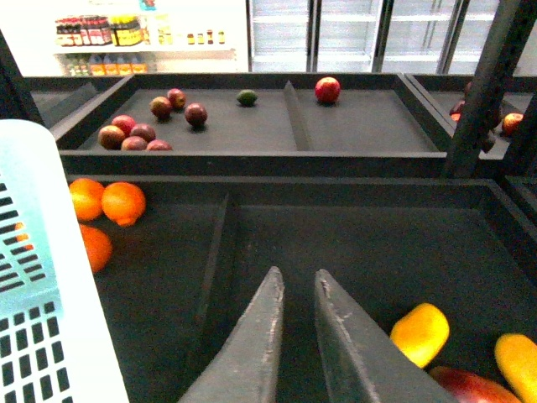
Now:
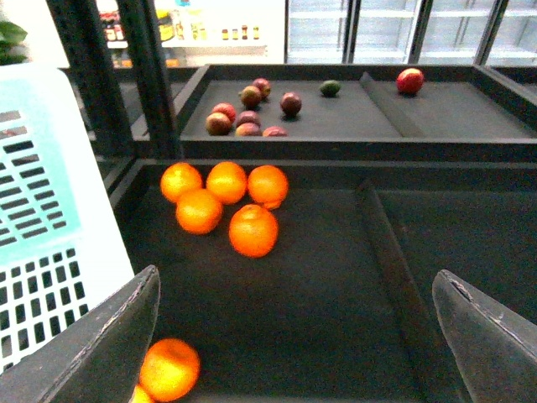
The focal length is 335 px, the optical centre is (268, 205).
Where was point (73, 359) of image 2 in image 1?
on the gripper
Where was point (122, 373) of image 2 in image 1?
on the gripper
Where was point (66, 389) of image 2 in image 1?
on the gripper
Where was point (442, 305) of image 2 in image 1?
on the gripper
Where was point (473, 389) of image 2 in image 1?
on the gripper
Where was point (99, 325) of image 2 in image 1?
on the gripper
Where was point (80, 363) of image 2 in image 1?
on the gripper
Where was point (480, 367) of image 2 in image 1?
on the gripper
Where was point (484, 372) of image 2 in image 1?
on the gripper
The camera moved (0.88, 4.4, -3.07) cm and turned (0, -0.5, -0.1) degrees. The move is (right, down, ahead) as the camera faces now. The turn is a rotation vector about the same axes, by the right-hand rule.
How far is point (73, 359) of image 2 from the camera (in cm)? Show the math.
In image 1: it moves with the camera, so can't triangulate
Depth by eye ≈ 6.4 cm
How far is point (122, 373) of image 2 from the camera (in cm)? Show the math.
In image 1: it moves with the camera, so can't triangulate
Depth by eye ≈ 7.9 cm
